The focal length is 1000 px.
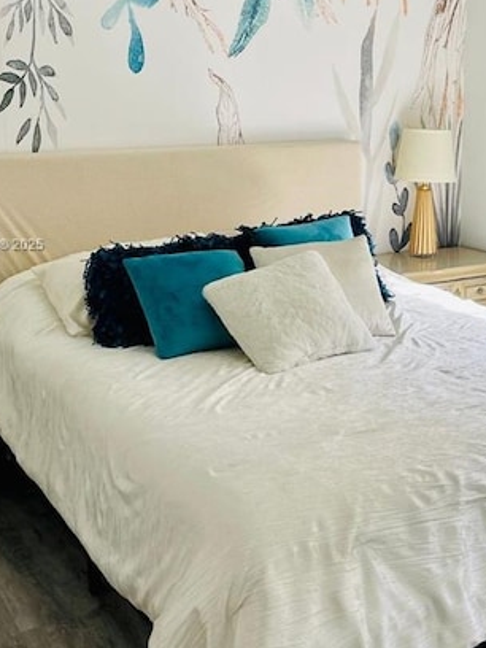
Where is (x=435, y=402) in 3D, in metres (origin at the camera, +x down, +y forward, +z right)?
(0.20, 2.56, 0.50)

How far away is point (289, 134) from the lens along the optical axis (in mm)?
4244

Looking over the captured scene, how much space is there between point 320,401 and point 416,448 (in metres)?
0.42

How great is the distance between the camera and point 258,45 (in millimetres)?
4086

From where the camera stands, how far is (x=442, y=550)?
209 cm

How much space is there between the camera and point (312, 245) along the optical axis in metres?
3.45

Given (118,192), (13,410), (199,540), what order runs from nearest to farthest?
(199,540), (13,410), (118,192)

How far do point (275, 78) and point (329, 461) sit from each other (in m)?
2.35

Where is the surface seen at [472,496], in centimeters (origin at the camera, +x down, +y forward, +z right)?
(37, 215, 49)

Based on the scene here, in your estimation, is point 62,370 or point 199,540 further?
point 62,370

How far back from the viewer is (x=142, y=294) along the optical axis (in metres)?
3.18

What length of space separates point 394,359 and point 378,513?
982mm

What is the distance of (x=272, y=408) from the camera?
259 centimetres

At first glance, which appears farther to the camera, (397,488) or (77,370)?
(77,370)

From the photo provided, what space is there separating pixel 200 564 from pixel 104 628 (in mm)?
888

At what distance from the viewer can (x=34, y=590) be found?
306 centimetres

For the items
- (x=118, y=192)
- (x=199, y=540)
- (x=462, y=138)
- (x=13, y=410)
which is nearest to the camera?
(x=199, y=540)

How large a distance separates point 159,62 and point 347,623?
2.57 m

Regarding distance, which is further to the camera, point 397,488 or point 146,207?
point 146,207

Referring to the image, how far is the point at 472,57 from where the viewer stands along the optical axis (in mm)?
4520

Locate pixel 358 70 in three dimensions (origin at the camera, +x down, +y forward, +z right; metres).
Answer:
(-1.12, 4.33, 0.51)

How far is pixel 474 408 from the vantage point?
2.50 metres

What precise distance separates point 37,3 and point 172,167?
2.52ft
